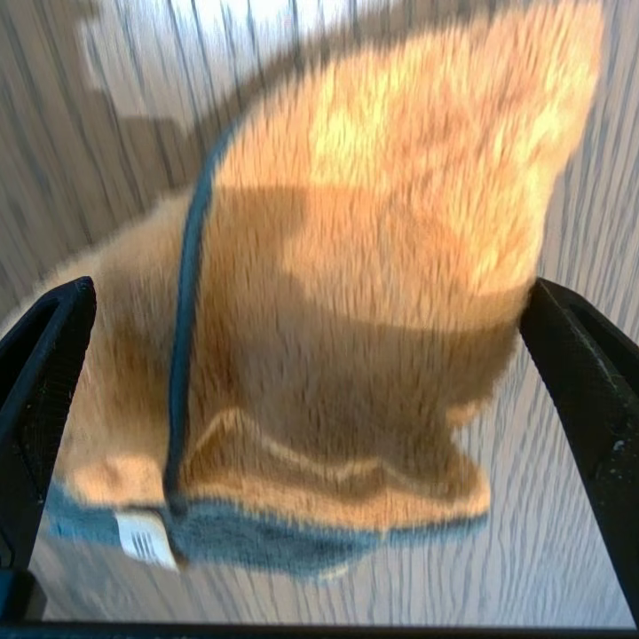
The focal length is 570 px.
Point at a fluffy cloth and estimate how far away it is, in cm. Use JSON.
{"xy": [390, 165], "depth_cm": 11.7}
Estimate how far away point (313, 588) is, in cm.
26.2
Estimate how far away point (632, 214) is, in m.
0.17
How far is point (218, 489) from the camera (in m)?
0.13
